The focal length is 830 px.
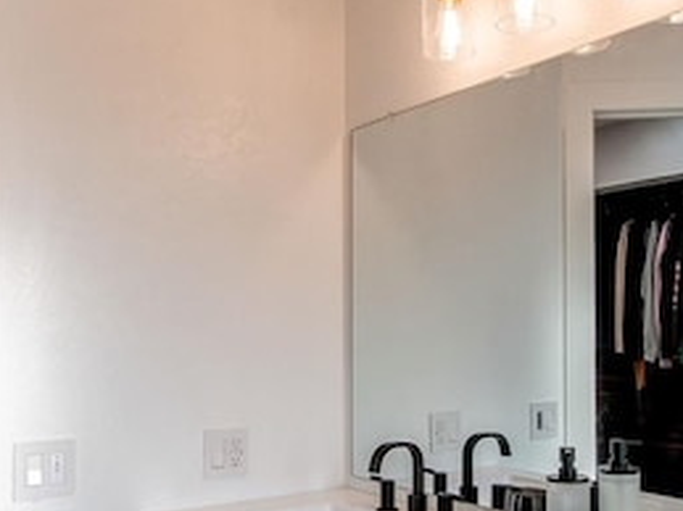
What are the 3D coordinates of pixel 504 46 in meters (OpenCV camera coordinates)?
(0.38, -0.47, 1.90)

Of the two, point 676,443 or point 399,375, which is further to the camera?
point 399,375

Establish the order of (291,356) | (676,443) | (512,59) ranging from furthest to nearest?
1. (291,356)
2. (512,59)
3. (676,443)

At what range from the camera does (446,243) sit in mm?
2071

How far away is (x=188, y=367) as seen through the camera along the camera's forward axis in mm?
2085

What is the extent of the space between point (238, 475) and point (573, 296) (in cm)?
100

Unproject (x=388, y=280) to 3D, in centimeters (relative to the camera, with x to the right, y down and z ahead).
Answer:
(13, 7, 221)

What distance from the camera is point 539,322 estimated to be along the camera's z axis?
69.1 inches

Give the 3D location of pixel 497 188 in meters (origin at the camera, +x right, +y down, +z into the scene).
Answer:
(0.37, -0.15, 1.92)

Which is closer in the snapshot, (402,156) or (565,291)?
(565,291)

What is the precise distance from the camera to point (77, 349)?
1940mm

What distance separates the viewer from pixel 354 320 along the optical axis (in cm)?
230

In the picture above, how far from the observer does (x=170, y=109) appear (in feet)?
6.93

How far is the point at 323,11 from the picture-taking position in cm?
239

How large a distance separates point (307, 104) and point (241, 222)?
1.31 ft

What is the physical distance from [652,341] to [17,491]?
4.52ft

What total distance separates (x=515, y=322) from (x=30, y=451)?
1110 mm

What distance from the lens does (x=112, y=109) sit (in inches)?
80.0

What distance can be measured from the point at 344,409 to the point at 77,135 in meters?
0.99

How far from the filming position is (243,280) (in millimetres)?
2187

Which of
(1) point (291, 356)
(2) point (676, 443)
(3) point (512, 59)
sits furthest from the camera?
(1) point (291, 356)

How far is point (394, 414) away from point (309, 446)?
0.88 feet

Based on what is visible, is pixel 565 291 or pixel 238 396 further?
pixel 238 396
